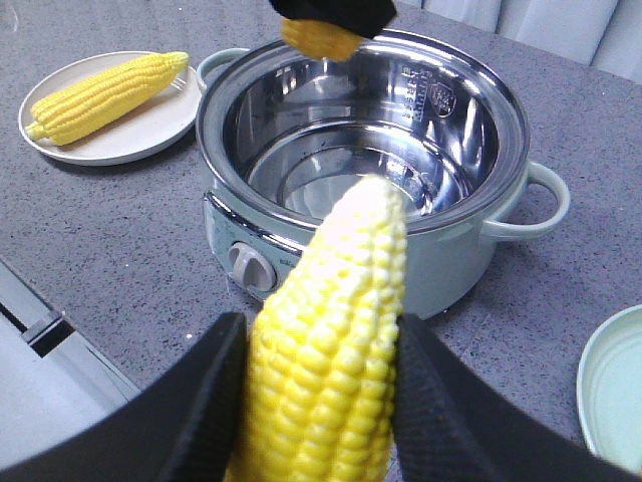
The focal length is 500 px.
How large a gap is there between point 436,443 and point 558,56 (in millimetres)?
692

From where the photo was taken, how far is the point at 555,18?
2.016ft

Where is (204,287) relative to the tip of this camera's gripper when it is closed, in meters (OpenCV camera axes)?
(-0.100, 0.025, 0.310)

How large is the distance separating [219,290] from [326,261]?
13.14 inches

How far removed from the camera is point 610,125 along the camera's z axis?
571 mm

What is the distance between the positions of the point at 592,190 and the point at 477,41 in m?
0.282

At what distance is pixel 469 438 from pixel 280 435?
0.044m

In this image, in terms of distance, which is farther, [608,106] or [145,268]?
[608,106]

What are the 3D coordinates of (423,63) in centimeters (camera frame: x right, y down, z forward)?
(8.8, -13.6, 42.6)

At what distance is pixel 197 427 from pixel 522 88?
2.097ft

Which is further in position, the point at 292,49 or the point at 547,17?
the point at 547,17

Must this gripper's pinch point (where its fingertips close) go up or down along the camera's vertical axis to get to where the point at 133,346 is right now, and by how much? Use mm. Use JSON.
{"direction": "down", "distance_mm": 66}

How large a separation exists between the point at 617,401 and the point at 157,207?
0.419m

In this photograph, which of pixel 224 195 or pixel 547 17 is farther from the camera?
pixel 547 17

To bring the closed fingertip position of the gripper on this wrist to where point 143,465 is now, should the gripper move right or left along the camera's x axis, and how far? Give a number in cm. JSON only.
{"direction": "left", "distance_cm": 2.1}

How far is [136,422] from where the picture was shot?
72 mm

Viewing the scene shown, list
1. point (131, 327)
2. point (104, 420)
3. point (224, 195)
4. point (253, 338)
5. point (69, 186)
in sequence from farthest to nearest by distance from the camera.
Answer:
point (69, 186) > point (131, 327) > point (224, 195) > point (253, 338) > point (104, 420)

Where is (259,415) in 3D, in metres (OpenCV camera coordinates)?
(-0.013, 0.039, 0.103)

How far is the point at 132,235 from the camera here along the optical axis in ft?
1.541

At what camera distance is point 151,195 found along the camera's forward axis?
0.503m

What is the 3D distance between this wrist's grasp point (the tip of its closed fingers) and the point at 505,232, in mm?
236

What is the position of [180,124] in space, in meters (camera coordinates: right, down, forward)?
(-0.158, -0.113, 0.565)

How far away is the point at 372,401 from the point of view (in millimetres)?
103

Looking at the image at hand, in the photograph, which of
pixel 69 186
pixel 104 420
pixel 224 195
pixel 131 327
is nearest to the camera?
pixel 104 420

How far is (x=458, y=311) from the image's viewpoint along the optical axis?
0.412 meters

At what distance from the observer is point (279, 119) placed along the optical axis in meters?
0.454

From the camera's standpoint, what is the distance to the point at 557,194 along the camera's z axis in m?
0.336
